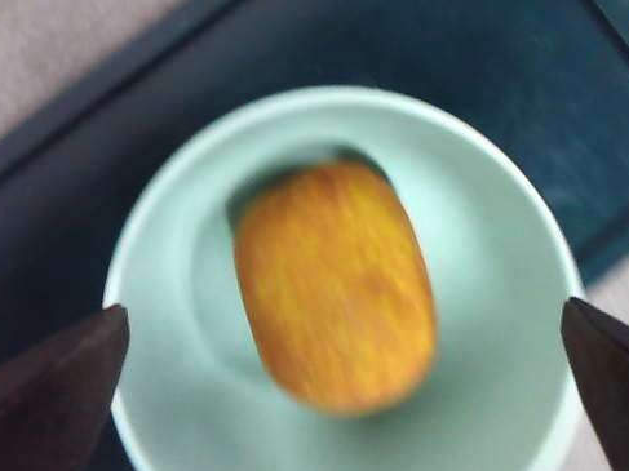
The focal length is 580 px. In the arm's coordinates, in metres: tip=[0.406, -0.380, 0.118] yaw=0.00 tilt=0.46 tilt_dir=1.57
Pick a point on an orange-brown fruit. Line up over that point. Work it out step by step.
Orange-brown fruit: pixel (336, 297)
Where the gripper would land: (352, 298)
Gap right in the image ≈ -0.004 m
Gap up in the image ≈ 0.001 m
Image right, in the arm's axes = (cos(yaw), sin(yaw)) = (cos(0.00), sin(0.00)) = (1.000, 0.000)
Image up, in the arm's axes = (-sin(yaw), cos(yaw)) = (0.000, 1.000)
Move = gap right * image right + gap up * image up = -0.004 * (1.000, 0.000) + 0.001 * (0.000, 1.000) = (-0.004, 0.001) m
Target = tip + move = (0.406, -0.380) + (-0.004, 0.001) = (0.402, -0.379) m
Distance to move = sqrt((-0.004)^2 + 0.001^2) = 0.004 m
Lined up already (within 0.02 m)? 0.004 < 0.02, so yes
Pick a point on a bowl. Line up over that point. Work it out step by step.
Bowl: pixel (202, 414)
Where the gripper would land: (352, 298)
Gap right in the image ≈ -0.045 m
Gap up in the image ≈ -0.036 m
Image right, in the arm's axes = (cos(yaw), sin(yaw)) = (cos(0.00), sin(0.00)) = (1.000, 0.000)
Image up, in the arm's axes = (-sin(yaw), cos(yaw)) = (0.000, 1.000)
Move = gap right * image right + gap up * image up = -0.045 * (1.000, 0.000) + (-0.036) * (0.000, 1.000) = (-0.045, -0.036) m
Target = tip + move = (0.406, -0.380) + (-0.045, -0.036) = (0.361, -0.416) m
Distance to move = sqrt((-0.045)^2 + (-0.036)^2) = 0.058 m
Lined up already (within 0.02 m)? 0.058 >= 0.02, so no
